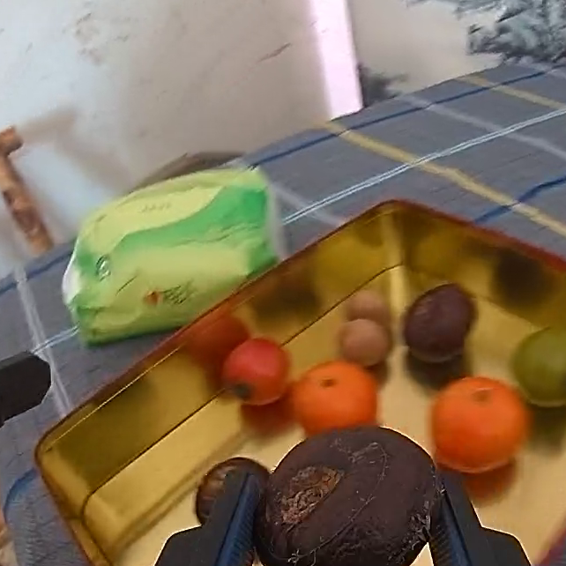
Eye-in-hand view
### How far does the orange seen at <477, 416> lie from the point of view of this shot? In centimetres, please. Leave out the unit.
21.5

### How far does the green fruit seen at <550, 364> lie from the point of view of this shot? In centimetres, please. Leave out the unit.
23.4

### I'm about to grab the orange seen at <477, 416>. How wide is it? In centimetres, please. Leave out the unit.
4.2

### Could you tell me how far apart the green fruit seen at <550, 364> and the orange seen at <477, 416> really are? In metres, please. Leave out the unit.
0.049

